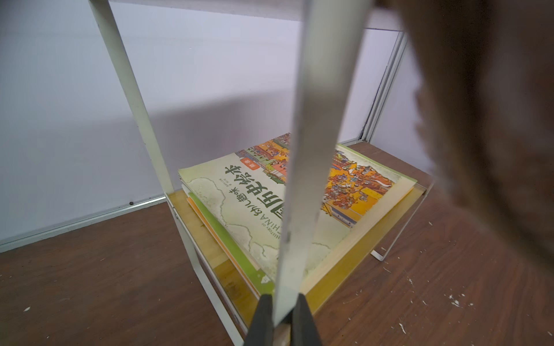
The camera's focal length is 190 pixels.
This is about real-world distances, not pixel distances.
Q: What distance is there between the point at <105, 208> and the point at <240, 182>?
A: They're about 38.8 centimetres apart.
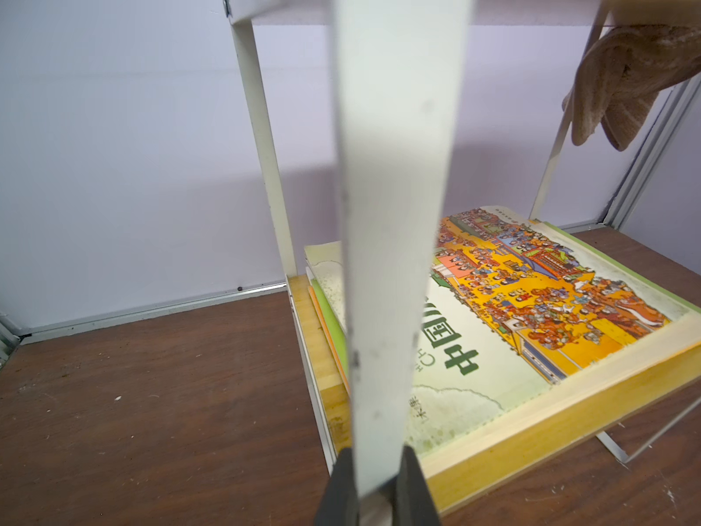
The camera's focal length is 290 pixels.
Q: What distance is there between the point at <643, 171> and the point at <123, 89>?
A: They're about 90.7 centimetres apart.
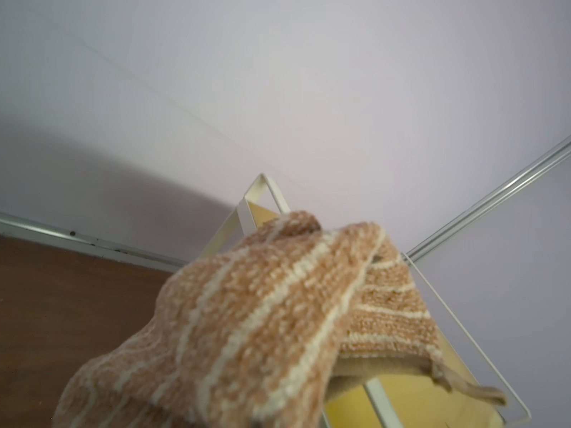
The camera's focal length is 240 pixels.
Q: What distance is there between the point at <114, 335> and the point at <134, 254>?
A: They're about 15.1 centimetres apart.
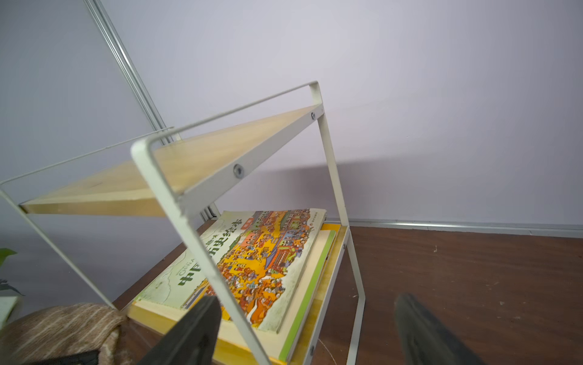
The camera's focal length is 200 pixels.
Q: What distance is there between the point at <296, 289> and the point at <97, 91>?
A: They're about 78.1 centimetres apart.
